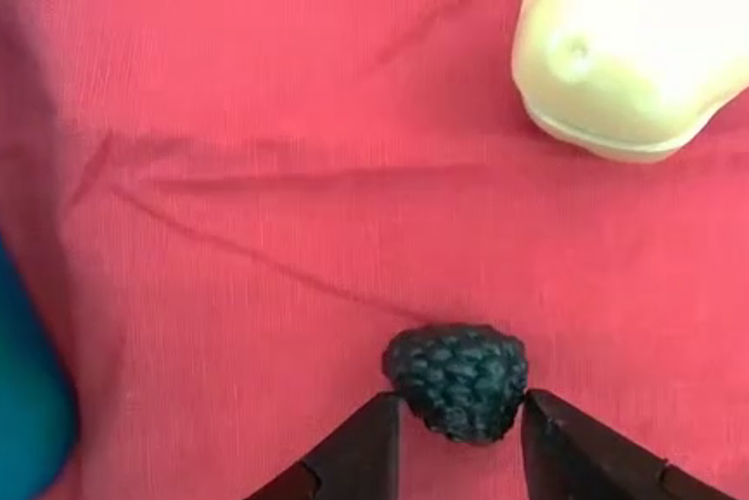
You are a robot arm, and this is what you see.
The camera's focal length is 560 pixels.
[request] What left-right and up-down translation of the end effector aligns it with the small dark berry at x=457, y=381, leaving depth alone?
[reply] 1 millimetre right, then 9 millimetres up.
